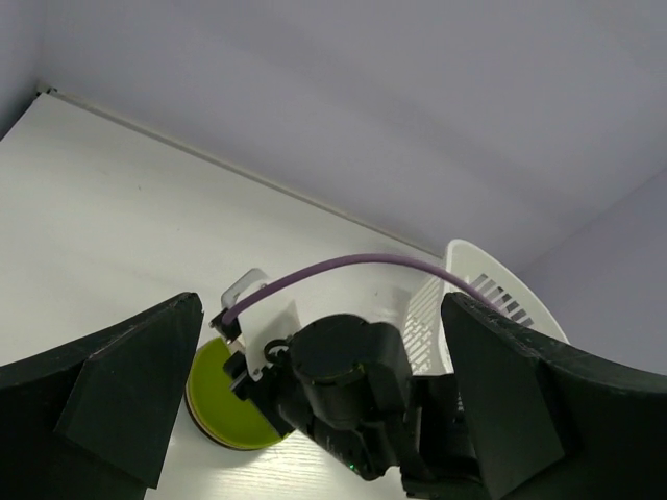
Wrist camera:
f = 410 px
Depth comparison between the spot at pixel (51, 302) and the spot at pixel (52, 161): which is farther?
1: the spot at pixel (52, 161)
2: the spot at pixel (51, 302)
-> 1
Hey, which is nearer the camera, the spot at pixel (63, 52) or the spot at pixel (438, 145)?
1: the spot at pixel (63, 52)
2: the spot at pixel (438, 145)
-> 1
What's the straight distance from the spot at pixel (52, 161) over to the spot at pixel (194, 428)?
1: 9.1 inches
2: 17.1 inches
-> 2
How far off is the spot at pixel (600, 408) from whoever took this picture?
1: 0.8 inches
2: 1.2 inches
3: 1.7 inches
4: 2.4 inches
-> 4
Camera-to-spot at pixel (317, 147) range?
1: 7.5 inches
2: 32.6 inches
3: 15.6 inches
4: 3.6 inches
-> 2
